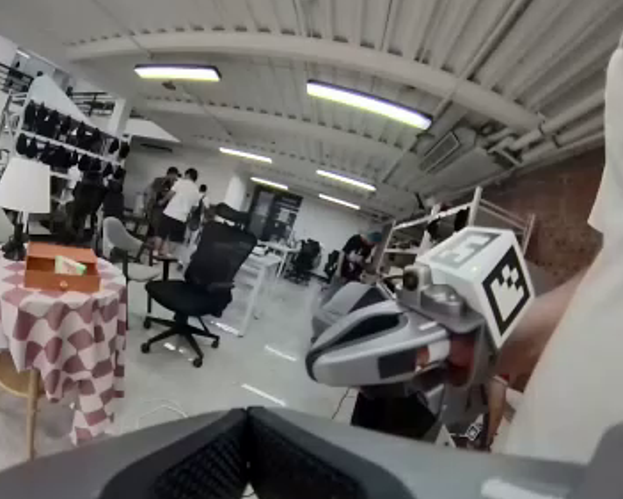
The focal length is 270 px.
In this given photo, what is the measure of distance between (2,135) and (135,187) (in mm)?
3157

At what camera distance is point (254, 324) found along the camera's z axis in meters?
2.900

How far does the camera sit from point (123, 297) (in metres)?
0.837

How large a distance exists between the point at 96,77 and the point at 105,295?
4487 millimetres

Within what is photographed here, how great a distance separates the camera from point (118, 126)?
3766 millimetres

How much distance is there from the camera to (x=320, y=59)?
2.248 m

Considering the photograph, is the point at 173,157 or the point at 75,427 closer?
the point at 75,427

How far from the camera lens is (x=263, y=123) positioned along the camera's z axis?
4.238 metres

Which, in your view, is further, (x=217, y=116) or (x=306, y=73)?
(x=217, y=116)

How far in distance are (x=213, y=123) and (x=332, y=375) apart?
5.428 meters

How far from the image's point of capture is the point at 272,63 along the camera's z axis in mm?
2697

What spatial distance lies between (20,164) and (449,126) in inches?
140.88

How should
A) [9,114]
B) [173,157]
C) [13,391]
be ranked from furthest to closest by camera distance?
[173,157] > [9,114] > [13,391]

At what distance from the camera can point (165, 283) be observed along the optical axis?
1796 mm

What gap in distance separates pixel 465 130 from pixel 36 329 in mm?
3641

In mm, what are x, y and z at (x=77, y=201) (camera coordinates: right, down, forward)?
(-2414, -595, 2119)

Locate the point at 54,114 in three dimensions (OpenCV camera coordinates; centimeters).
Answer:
(-308.5, -189.0, 222.7)

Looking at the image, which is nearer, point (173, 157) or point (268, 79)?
point (268, 79)

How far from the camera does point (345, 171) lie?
5.177 meters

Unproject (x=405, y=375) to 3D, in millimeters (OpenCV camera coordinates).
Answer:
(68, 83, 174)

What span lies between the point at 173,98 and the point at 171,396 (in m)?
4.792

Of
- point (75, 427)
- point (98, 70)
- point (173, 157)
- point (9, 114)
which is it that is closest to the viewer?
point (75, 427)

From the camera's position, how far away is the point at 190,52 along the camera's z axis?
2.595 m
